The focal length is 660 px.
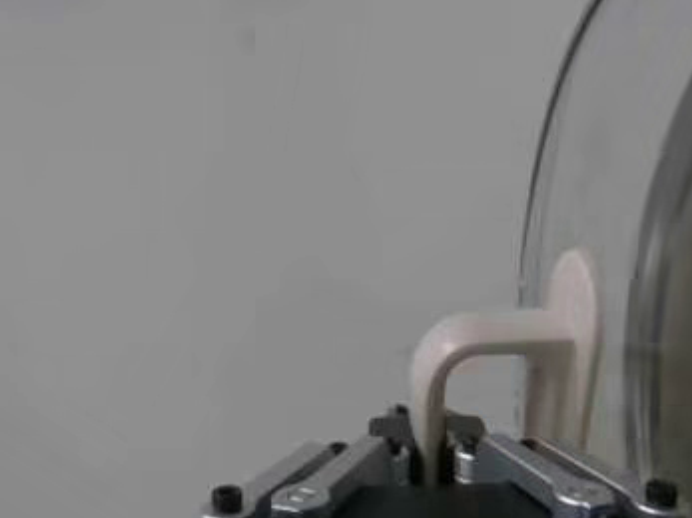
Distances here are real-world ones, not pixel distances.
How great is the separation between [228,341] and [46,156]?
0.198m

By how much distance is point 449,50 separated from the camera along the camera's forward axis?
1.604 ft

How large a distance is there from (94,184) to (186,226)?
0.077 m

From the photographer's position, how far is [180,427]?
53.0 centimetres

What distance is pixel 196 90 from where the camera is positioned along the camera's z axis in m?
0.505

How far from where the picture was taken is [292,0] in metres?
0.493

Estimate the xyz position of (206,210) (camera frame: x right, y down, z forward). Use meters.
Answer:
(-0.106, -0.037, 0.512)

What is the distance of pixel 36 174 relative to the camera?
1.704 feet

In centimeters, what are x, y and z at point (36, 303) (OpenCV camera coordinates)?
(-24.2, 3.6, 52.9)

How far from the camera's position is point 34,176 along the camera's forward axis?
52.0cm

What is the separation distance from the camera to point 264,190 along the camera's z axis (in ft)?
1.666

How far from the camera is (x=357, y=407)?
520 mm

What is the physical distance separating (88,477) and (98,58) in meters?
0.330

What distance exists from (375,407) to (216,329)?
140 millimetres
